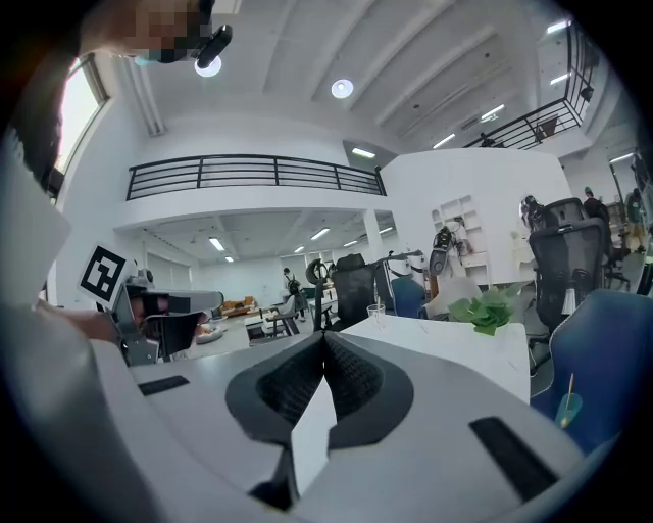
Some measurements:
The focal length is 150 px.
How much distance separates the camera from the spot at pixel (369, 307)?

71.4 cm

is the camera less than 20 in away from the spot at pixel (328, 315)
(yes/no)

no

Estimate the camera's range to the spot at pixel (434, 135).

472.9 cm

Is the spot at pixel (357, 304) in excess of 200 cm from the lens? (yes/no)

no

